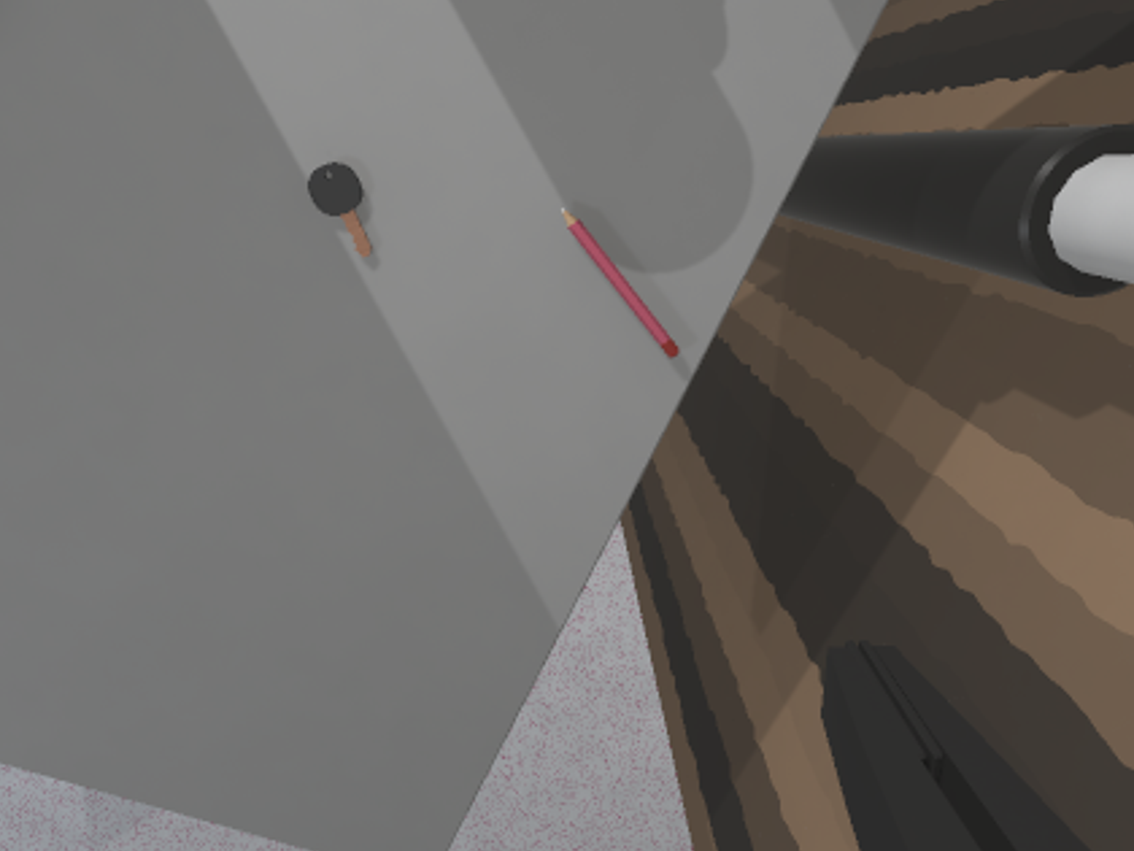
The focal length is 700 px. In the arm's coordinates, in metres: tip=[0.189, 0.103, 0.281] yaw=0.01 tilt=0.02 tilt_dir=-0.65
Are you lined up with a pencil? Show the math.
Pencil: at (619, 285)
Going straight down, the gripper lands at: (618, 282)
Offset right in the picture ≈ 0.001 m
Offset up in the picture ≈ -0.002 m
Picture right, in the arm's axes = (cos(yaw), sin(yaw)) = (cos(0.01), sin(0.01)) = (1.000, 0.010)
Picture up, in the arm's axes = (-sin(yaw), cos(yaw)) = (-0.010, 1.000)
Move = offset right × picture right + offset up × picture up = 0.001 × (1.000, 0.010) + (-0.002) × (-0.010, 1.000) = (0.001, -0.002) m
Goal = tip + move = (0.189, 0.103) + (0.001, -0.002) = (0.190, 0.101) m
Distance to move = √(0.001² + (-0.002)²) = 0.002 m
Lined up (within 0.02 m)? 0.002 < 0.02, so yes
